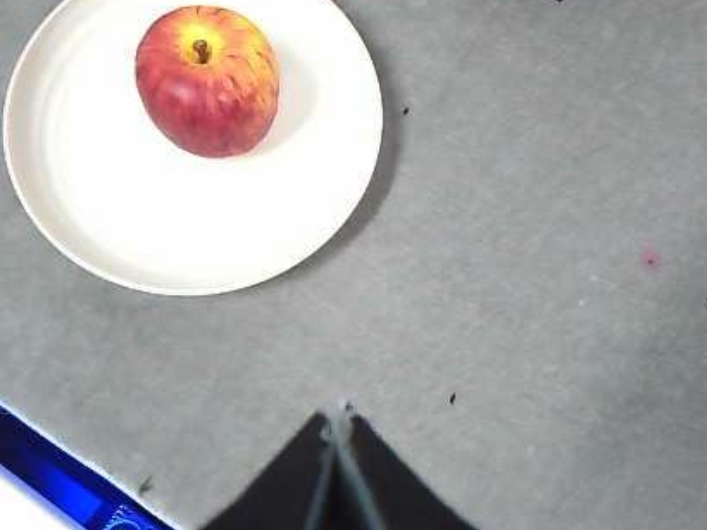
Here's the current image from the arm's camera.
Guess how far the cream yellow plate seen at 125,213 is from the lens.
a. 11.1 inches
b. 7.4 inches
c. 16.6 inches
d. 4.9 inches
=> c. 16.6 inches
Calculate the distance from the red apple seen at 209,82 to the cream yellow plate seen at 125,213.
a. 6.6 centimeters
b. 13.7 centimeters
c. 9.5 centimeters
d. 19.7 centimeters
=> c. 9.5 centimeters
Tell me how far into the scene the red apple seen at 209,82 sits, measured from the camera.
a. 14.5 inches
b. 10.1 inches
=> a. 14.5 inches
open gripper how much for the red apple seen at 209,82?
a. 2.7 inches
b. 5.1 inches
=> a. 2.7 inches
